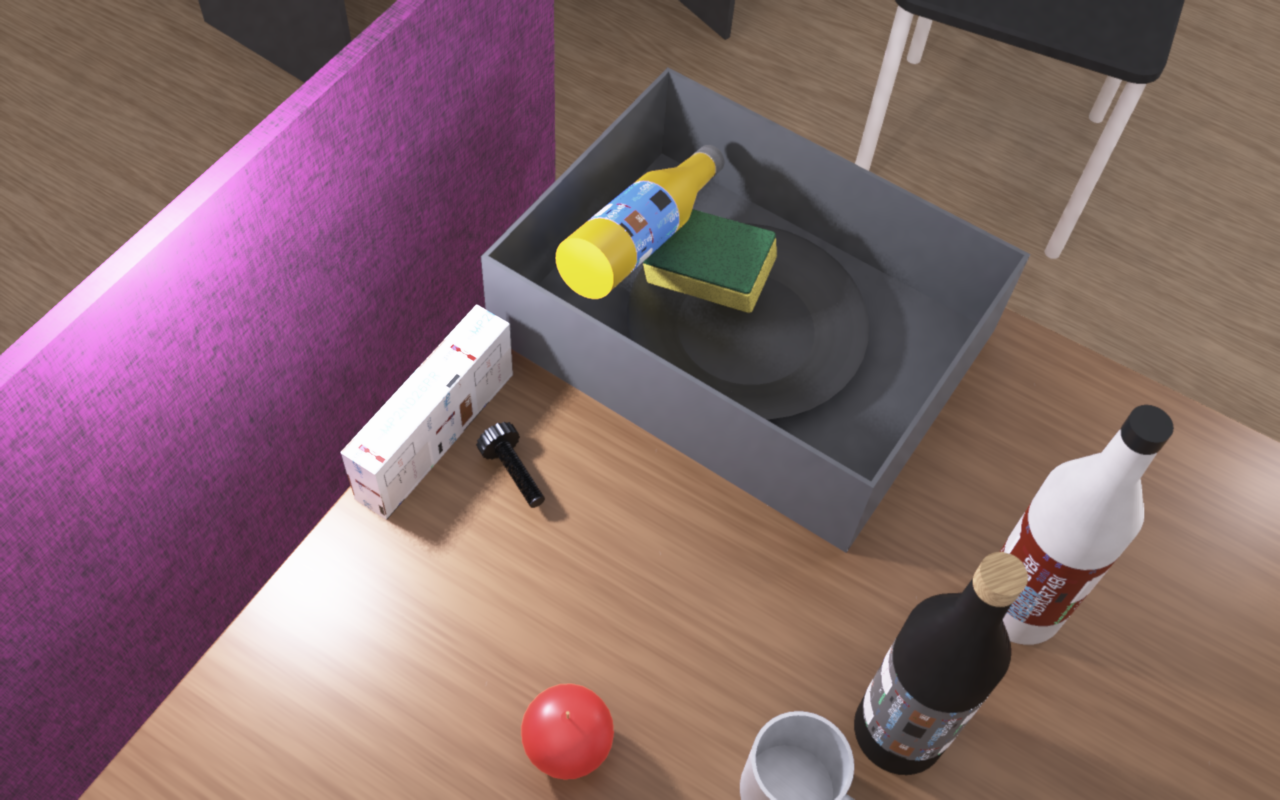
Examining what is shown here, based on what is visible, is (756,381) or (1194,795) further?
(756,381)

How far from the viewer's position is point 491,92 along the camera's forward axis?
4.399ft

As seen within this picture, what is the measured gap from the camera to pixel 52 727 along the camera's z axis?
119.4cm

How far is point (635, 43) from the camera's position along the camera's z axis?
2.643 m

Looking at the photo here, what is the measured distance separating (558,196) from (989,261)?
0.410 m

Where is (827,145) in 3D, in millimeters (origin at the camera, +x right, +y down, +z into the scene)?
(363, -493, 2516)

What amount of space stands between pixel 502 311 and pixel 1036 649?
56.1 cm

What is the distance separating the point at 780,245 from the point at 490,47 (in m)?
0.350

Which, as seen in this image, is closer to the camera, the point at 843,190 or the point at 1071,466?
the point at 1071,466

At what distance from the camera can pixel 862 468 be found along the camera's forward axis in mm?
1195

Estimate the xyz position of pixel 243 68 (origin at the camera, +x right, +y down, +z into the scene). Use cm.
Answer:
(-77.8, -65.1, 255.2)

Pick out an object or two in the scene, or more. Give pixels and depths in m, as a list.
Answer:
- plate (768, 342): 1.262 m
- bolt (503, 449): 1.161 m

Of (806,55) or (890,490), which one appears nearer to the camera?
(890,490)

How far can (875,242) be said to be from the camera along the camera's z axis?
1.295 m

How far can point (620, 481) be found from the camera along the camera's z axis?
117.9cm

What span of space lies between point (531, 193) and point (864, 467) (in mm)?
579

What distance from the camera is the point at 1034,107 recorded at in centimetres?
259.9

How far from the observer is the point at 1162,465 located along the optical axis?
1.216 m
